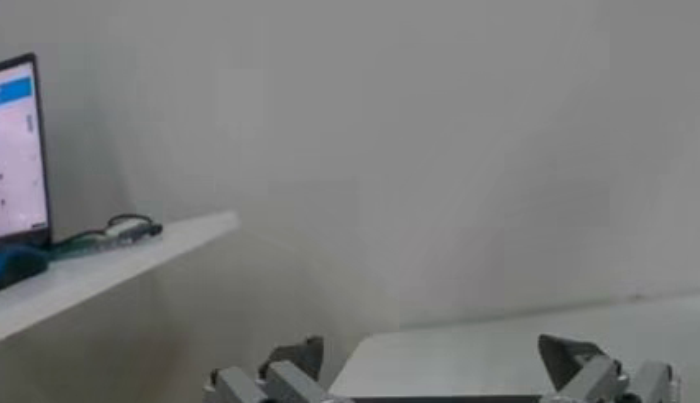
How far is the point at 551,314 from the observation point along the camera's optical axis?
2.086 ft

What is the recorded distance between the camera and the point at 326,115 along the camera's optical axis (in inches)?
27.82

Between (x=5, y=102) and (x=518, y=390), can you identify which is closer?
(x=518, y=390)

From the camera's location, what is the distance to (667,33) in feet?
1.819

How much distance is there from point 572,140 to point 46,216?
64.6cm

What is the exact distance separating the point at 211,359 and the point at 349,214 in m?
0.329

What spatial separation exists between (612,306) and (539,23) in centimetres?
34.3

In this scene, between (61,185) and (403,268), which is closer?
(403,268)

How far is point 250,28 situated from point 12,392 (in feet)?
2.552

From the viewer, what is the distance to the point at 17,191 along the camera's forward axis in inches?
28.52

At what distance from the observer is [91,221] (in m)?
0.869

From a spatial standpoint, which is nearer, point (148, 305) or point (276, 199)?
point (276, 199)

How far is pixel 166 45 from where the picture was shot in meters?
0.768

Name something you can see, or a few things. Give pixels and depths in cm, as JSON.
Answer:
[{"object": "side table", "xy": [55, 282], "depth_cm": 45.1}]

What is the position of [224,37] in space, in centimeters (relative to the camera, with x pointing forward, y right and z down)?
(73.6, -16.3, -21.5)

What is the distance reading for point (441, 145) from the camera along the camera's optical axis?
662 millimetres

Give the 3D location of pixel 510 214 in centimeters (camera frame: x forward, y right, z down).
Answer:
(64.8, 19.8, 1.6)

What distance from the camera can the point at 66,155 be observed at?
861 millimetres
